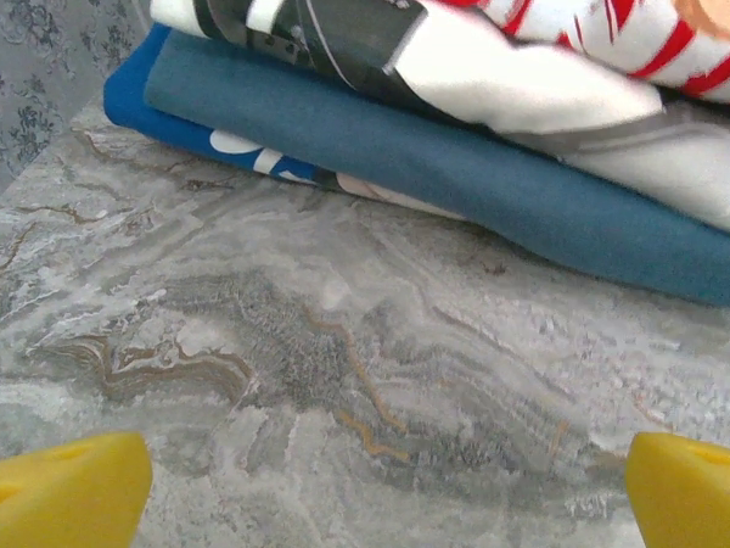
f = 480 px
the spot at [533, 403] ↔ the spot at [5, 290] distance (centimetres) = 21.6
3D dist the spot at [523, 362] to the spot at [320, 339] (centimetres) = 7.4
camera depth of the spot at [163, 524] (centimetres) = 14.1
